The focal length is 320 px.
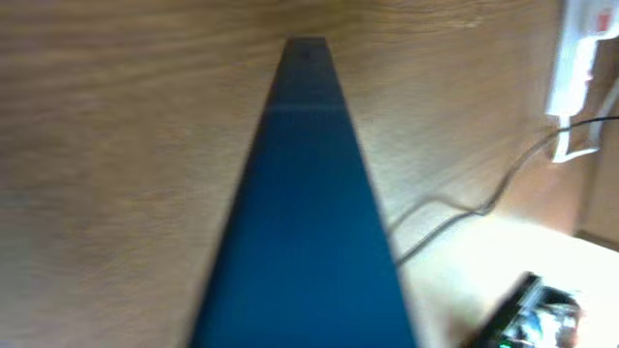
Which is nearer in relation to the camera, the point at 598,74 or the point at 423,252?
the point at 423,252

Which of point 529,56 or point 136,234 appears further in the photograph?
point 529,56

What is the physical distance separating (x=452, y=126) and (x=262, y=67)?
211 mm

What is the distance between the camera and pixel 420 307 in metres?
0.359

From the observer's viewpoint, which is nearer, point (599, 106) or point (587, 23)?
point (587, 23)

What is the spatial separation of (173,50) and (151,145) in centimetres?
4.5

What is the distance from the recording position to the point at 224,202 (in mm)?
179

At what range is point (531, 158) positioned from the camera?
45.8cm

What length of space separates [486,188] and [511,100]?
10.9 cm

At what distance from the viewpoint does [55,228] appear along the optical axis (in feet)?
0.439

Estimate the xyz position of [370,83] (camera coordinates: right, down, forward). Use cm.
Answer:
(4.4, -6.5, 22.5)

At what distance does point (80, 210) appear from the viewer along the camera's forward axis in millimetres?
138

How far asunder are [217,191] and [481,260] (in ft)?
1.334

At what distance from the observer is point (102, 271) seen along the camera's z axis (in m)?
0.149

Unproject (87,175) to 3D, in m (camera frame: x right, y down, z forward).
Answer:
(-0.097, 0.000, 0.136)

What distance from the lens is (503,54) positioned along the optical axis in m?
0.332

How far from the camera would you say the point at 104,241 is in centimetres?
14.7

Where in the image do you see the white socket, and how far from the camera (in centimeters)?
(571,63), 41.6 centimeters
